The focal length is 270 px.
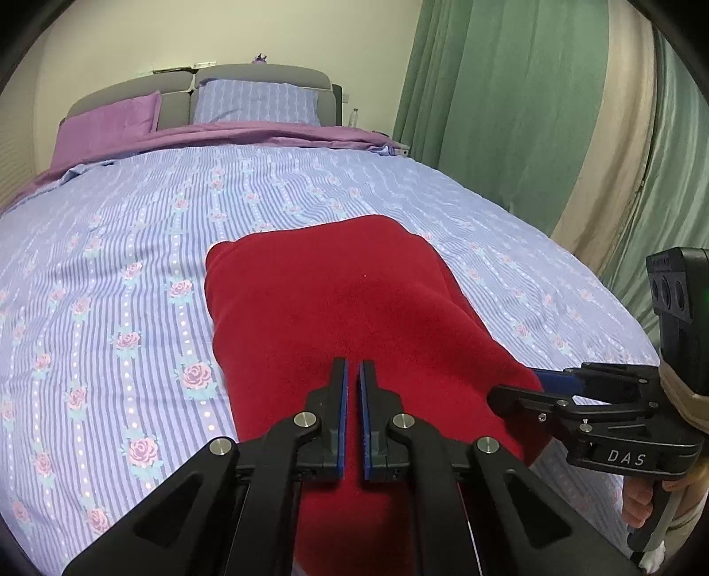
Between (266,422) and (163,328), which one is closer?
(266,422)

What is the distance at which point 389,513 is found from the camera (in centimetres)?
7.3

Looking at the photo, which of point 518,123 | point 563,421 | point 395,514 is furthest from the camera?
point 518,123

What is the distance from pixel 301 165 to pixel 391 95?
191.1 centimetres

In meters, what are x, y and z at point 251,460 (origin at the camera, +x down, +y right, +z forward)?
(0.043, -0.028, 0.061)

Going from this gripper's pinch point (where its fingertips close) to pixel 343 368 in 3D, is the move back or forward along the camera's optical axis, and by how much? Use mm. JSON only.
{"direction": "back", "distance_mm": 29}

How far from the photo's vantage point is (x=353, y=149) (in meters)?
0.725

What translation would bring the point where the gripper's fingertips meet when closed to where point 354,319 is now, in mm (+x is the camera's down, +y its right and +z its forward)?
(-27, 1, 1)

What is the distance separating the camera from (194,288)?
0.618 feet

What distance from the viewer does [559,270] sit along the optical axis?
36.5cm

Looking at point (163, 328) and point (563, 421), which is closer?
point (563, 421)

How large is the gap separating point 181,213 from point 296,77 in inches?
62.95

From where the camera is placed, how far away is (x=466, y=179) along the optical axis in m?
1.471

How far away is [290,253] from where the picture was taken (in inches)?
6.39

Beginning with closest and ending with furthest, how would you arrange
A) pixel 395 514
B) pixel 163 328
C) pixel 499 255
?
pixel 395 514
pixel 163 328
pixel 499 255

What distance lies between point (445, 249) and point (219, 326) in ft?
0.862

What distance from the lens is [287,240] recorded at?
17.2cm

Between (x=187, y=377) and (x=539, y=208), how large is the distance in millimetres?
1501

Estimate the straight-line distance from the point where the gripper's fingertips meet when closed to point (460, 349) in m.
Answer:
0.057

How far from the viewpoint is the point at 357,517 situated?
2.82 inches

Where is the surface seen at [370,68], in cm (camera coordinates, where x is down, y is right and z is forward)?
(-175.9, 13.2, 148.1)

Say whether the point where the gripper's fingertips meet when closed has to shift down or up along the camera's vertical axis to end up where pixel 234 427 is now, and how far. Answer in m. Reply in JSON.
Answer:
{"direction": "down", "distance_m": 0.034}

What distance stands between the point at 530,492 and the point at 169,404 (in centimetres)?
17.1

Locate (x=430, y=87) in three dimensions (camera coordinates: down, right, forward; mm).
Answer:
(-1493, 537, 1399)

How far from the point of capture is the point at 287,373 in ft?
0.362

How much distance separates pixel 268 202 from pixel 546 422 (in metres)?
0.356

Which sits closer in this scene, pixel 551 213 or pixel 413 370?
pixel 413 370
